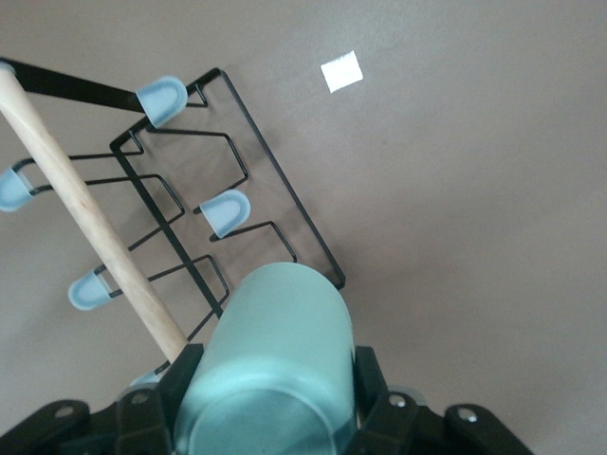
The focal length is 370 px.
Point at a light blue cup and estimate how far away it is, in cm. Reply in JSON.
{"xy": [270, 392], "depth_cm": 11.0}
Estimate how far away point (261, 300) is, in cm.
15.3
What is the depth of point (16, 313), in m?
0.421
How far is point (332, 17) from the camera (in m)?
0.305
